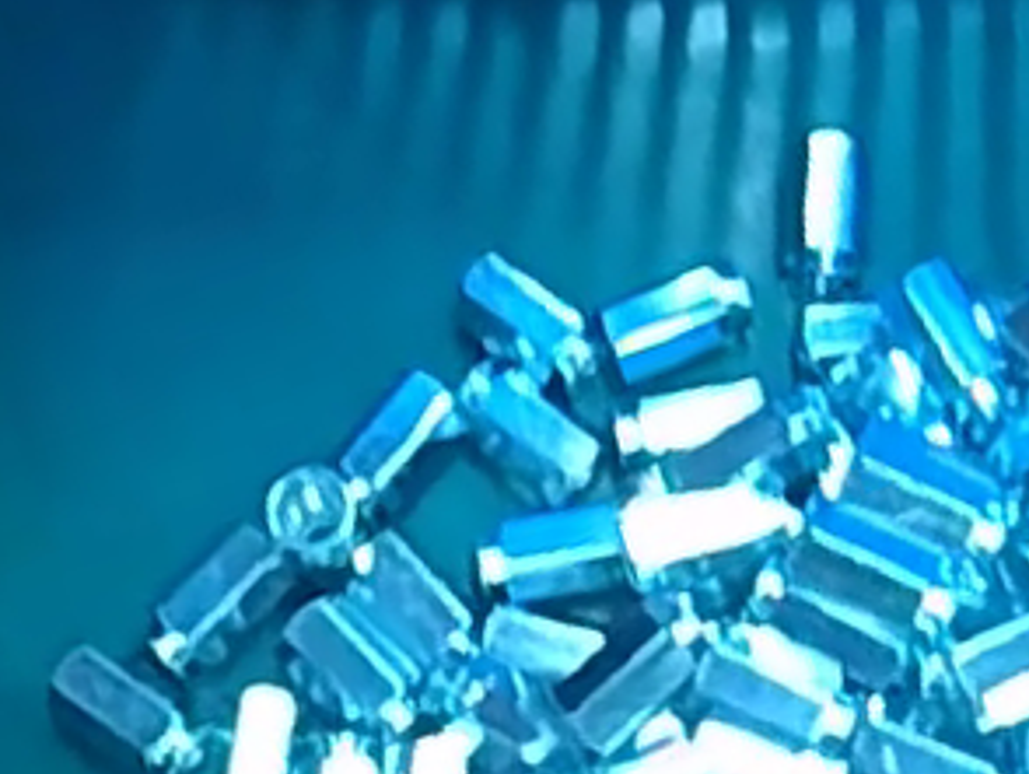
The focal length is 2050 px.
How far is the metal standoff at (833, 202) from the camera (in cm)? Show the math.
Edge pixels: (832, 125), (826, 297)
Real size ≈ 2.5 cm
Size in the image = √((832 - 826)² + (297 - 125)²) = 172 px
Distance from the camera = focal length · real size / size in the image = 2050 · 2.5 / 172 = 29.8 cm
